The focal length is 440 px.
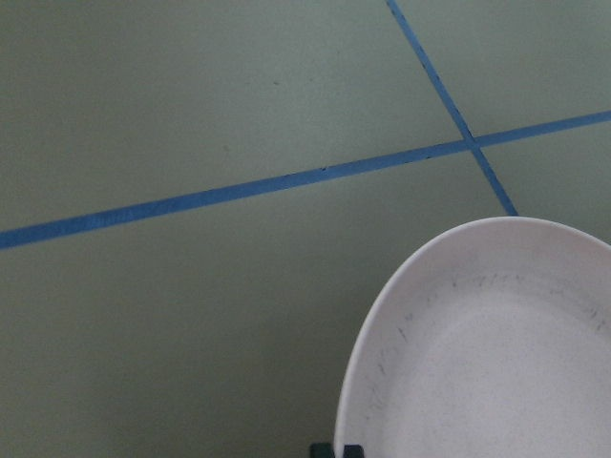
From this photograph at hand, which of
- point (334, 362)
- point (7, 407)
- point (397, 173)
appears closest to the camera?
point (7, 407)

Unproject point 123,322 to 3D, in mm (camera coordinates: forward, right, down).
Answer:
(226, -93, 46)

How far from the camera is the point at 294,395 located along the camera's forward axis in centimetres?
23.5

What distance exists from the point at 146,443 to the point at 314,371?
3.53 inches

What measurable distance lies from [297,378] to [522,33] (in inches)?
15.72

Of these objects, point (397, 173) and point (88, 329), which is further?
point (397, 173)

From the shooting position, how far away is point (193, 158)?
276 millimetres

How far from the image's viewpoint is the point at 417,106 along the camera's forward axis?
35.1cm

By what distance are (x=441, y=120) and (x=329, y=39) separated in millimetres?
110

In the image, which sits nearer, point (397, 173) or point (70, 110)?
point (70, 110)

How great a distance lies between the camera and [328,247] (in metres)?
0.277

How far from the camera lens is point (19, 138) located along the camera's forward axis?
25.1cm

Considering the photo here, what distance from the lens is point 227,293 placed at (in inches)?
9.73

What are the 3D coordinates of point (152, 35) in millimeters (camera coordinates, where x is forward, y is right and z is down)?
(307, -106, -136)

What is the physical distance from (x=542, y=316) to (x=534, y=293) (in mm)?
13

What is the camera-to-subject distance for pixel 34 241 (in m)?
0.229

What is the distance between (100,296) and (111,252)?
2.5 centimetres

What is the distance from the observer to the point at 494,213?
1.073 feet

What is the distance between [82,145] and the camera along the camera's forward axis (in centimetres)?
25.9

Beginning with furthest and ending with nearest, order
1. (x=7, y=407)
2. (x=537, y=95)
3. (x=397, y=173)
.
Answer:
(x=537, y=95), (x=397, y=173), (x=7, y=407)

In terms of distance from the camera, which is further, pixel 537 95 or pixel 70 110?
pixel 537 95

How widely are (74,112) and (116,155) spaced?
0.038m

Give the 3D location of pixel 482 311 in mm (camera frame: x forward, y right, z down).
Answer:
(227, 90, 41)
